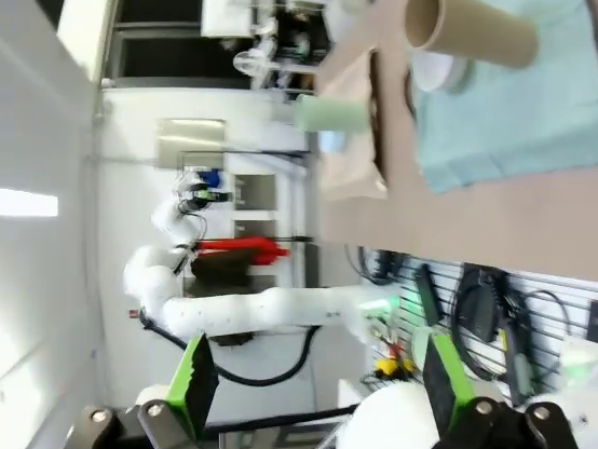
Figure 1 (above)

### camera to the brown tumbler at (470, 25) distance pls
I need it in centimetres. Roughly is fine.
35 centimetres

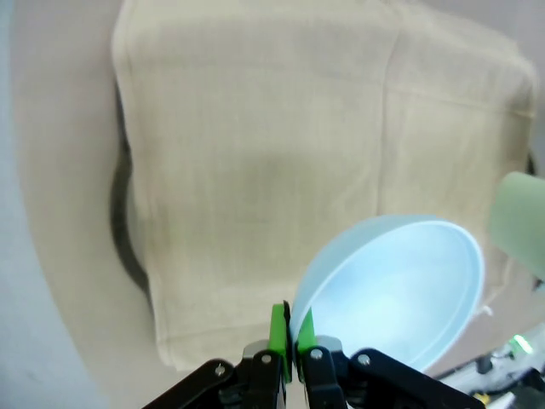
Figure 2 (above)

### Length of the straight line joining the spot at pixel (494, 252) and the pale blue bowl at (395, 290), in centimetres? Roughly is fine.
28 centimetres

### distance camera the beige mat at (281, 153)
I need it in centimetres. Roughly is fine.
24 centimetres

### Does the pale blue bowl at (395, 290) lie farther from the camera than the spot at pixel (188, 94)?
No

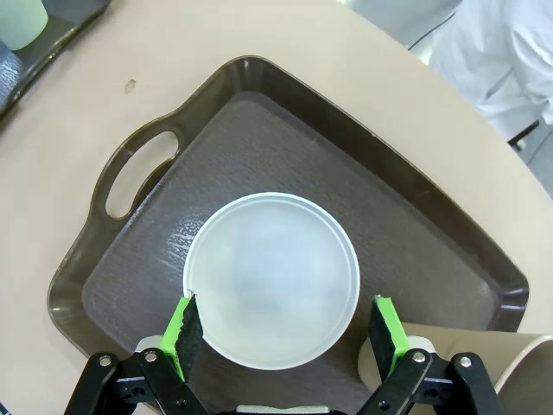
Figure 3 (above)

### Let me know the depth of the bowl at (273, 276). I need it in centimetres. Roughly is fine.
20 centimetres

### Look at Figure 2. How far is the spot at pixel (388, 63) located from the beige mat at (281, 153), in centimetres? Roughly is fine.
12 centimetres

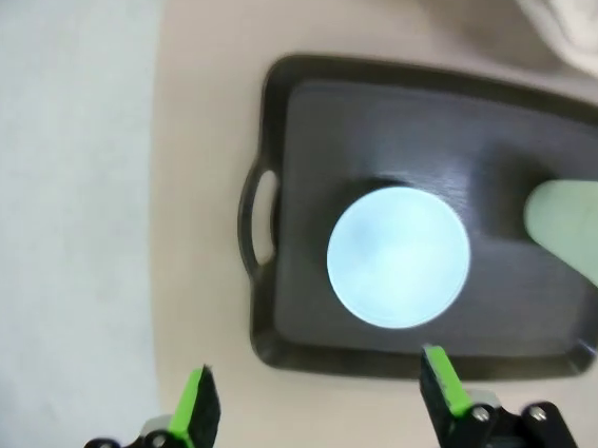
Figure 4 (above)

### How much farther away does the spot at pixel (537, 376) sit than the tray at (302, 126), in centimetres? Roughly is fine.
5 centimetres

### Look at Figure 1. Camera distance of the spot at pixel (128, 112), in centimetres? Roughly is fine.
398 centimetres

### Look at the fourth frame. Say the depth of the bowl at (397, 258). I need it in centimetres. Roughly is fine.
31 centimetres

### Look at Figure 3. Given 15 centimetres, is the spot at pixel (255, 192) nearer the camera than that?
No

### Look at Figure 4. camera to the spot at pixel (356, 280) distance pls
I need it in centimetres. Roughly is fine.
31 centimetres

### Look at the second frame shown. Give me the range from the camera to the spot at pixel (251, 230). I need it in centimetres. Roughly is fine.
25 centimetres

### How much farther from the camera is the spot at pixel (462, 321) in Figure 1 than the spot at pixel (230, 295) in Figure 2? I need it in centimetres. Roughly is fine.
51 centimetres

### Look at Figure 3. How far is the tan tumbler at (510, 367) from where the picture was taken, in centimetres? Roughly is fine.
9 centimetres

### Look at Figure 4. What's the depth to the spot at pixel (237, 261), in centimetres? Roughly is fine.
35 centimetres

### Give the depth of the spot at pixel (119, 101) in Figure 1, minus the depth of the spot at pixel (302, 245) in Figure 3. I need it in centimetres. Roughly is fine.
375 centimetres

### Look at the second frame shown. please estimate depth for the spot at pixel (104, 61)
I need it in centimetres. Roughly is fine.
18 centimetres

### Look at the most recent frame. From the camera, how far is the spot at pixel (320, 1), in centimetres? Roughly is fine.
30 centimetres

